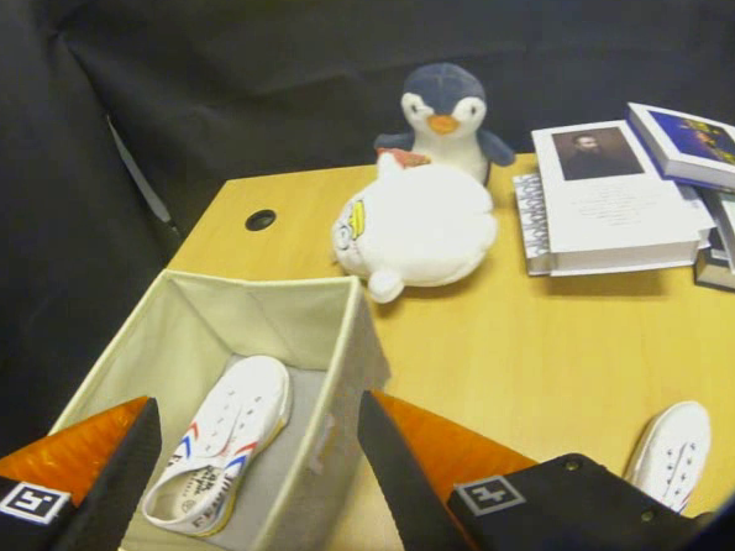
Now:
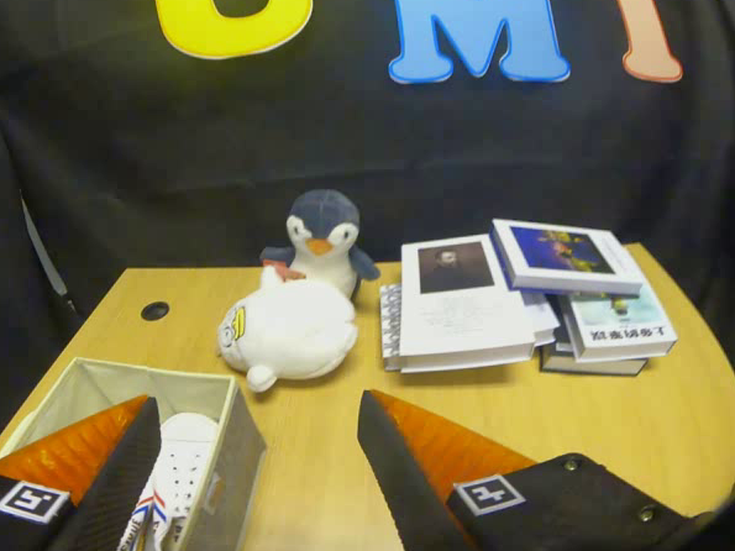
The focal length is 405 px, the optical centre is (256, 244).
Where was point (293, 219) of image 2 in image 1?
[409, 96]
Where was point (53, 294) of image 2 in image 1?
[156, 221]
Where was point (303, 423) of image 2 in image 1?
[434, 342]
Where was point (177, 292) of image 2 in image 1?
[283, 197]
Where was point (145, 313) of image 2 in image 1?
[249, 223]
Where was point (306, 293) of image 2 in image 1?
[432, 182]
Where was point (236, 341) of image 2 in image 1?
[354, 241]
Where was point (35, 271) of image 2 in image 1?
[133, 199]
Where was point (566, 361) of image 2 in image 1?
[720, 272]
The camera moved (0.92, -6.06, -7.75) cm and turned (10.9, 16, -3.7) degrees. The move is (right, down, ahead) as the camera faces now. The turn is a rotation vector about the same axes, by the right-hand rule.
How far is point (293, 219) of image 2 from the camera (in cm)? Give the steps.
Match in image 1: (409, 96)
Lens distortion: too large to triangulate
Depth ≈ 57.1 cm
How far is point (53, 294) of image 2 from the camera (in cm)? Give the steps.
Match in image 1: (156, 221)
Lens distortion: too large to triangulate
Depth ≈ 104.8 cm
